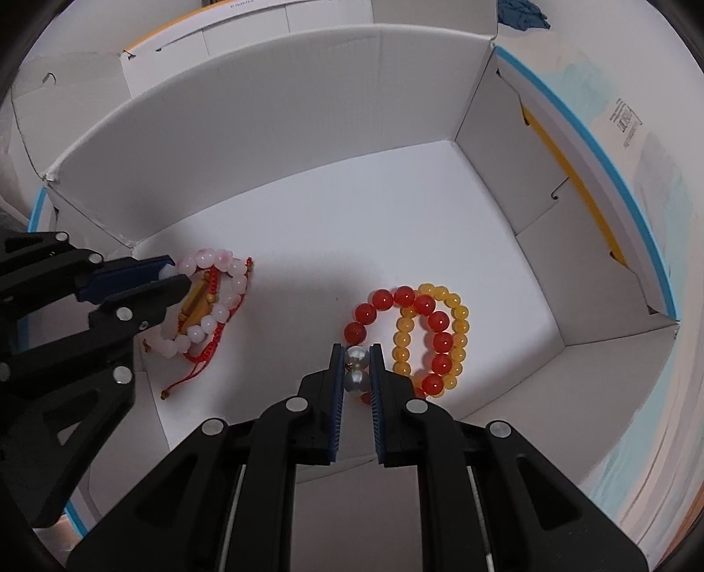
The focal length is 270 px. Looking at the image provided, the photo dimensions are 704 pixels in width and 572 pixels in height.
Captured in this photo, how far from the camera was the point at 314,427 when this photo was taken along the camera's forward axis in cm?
6.8

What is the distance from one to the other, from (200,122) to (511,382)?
0.28 m

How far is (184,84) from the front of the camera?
0.308 ft

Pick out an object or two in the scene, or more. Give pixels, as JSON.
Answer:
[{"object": "yellow bead bracelet", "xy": [458, 326]}, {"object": "red cord bracelet", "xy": [207, 348]}, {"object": "red bead bracelet", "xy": [436, 326]}]

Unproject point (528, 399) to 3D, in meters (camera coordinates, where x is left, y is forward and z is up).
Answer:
(-0.112, 0.142, -0.075)

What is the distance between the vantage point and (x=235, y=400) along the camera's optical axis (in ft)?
0.52

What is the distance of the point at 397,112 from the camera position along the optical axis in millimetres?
180

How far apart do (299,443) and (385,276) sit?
0.457 ft

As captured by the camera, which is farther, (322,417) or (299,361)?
(299,361)

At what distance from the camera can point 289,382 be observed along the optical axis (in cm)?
16.4

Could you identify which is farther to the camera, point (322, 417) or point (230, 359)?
point (230, 359)

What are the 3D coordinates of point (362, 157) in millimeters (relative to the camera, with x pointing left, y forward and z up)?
(-3, 216, 111)

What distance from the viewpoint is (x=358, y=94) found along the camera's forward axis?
0.15m

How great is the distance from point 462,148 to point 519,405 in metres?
0.23

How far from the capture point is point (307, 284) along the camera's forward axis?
0.600 feet

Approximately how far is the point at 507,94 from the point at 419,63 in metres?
0.07

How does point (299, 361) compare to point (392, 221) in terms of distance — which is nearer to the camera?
point (299, 361)

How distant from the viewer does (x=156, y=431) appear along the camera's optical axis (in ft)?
0.45
